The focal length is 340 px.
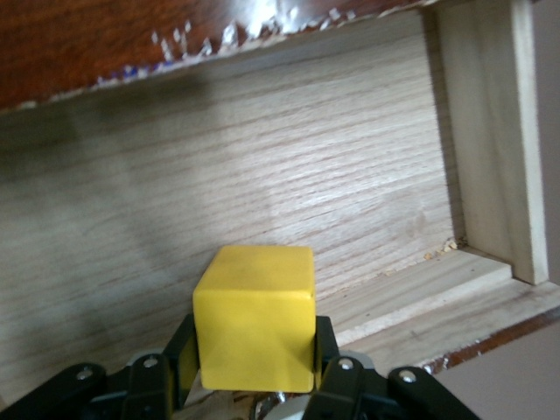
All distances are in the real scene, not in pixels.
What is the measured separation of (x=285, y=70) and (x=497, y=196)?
0.143m

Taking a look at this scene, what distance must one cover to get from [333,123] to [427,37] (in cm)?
7.7

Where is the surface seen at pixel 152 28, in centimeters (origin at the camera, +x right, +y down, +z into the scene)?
(-3.7, -5.2, 9.5)

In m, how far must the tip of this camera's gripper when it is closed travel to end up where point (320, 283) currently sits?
0.065

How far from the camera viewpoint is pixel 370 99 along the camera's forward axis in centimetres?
20.1

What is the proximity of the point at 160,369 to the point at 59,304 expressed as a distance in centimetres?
11.0

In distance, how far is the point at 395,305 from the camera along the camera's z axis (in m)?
0.194

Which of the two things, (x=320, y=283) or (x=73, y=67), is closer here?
(x=73, y=67)

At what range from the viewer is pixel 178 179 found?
0.187 metres

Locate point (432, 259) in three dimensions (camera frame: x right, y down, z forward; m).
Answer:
(0.103, 0.033, 0.230)

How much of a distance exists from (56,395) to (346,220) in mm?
163

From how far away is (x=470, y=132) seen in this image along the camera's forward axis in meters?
0.202

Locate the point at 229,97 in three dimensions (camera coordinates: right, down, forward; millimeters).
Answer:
(-29, -62, 184)

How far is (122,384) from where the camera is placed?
111 mm

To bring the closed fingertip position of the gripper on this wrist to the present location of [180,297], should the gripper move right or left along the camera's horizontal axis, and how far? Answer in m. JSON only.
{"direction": "left", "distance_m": 0.049}

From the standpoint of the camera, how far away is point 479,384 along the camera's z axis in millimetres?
403

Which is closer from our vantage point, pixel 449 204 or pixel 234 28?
pixel 234 28

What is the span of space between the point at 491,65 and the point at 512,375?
1.333 ft

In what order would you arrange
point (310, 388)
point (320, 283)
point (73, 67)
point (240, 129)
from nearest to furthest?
point (73, 67) < point (310, 388) < point (240, 129) < point (320, 283)

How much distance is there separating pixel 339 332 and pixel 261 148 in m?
0.111

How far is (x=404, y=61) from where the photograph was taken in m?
0.200

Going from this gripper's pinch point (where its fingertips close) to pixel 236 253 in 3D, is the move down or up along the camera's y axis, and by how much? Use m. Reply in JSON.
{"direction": "up", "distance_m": 0.038}

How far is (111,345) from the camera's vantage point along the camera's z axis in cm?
19.5

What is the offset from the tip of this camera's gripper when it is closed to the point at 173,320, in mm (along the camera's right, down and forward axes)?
(-54, 5, 37)

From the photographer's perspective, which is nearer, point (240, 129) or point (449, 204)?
point (240, 129)

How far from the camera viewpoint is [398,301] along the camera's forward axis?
7.78 inches

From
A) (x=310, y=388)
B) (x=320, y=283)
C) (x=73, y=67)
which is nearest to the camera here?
(x=73, y=67)
